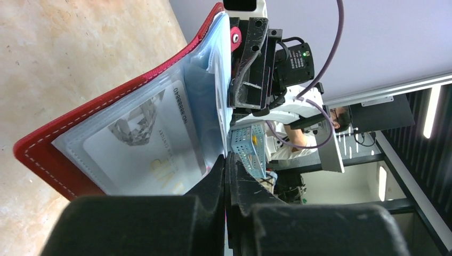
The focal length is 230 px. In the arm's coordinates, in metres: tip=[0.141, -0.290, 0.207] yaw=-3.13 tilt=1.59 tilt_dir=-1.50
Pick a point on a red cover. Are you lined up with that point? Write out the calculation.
Red cover: pixel (37, 153)
Spot straight below the gripper: (194, 166)
Gap right in the image ≈ -0.076 m
Gap up in the image ≈ -0.038 m (as if seen from straight overhead; perspective puts the point's pixel above the landing spot)
Image right, in the arm's axes = (cos(yaw), sin(yaw)) = (cos(-3.13), sin(-3.13)) = (-1.000, -0.012)
Image up, in the arm's axes = (-sin(yaw), cos(yaw)) = (0.012, -1.000)
Move = gap right × image right + gap up × image up = -0.076 × (-1.000, -0.012) + (-0.038) × (0.012, -1.000) = (0.076, 0.039) m
New position = tip + move = (0.141, -0.290) + (0.076, 0.039) = (0.217, -0.251) m
Length of the move = √(0.076² + 0.039²) = 0.085 m
Lined up (within 0.02 m)? 0.085 ≥ 0.02, so no
